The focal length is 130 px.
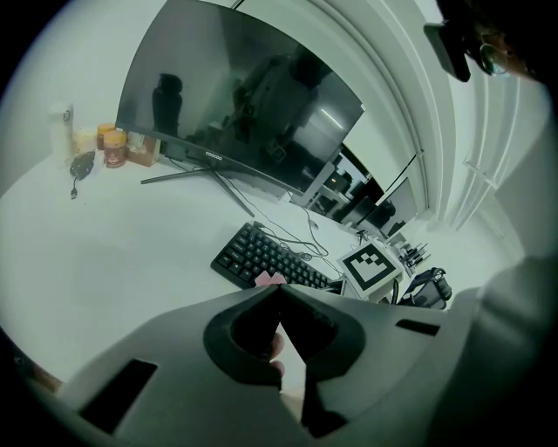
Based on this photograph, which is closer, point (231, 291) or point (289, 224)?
point (231, 291)

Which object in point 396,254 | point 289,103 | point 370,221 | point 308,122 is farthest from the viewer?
point 396,254

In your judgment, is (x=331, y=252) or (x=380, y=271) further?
(x=331, y=252)

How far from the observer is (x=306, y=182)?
16.65 inches

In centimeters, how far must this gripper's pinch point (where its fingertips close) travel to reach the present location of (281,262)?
18.6

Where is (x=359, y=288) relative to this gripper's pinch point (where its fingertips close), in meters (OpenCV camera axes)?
(0.089, 0.026, 0.022)

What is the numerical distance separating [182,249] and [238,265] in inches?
4.44

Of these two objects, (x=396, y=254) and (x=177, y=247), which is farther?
(x=396, y=254)

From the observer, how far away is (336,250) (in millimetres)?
551

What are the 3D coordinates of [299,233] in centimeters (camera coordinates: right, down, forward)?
(8.2, 4.5, 48.4)

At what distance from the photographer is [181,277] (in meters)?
0.184

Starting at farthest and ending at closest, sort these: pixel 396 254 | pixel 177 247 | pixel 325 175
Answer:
pixel 396 254 → pixel 325 175 → pixel 177 247

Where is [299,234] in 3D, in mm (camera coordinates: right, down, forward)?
(81, 48, 478)

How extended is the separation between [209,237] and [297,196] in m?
0.428

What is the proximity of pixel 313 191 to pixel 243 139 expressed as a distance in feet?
1.288

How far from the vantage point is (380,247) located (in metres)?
0.153

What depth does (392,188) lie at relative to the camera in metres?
1.114

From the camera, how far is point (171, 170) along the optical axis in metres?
0.334

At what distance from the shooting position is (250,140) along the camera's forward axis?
0.301m

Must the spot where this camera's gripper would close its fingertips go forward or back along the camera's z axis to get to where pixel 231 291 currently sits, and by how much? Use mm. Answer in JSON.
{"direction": "forward", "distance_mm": 106}

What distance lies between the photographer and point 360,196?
1.114m

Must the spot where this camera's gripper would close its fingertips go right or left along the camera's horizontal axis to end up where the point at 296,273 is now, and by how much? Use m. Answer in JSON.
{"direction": "right", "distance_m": 0.034}

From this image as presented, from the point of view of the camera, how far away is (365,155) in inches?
31.69

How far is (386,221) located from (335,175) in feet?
1.618

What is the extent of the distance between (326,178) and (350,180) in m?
0.603

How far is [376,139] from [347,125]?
2.354 ft

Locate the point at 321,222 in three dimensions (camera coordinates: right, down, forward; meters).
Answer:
(0.233, 0.004, 0.682)
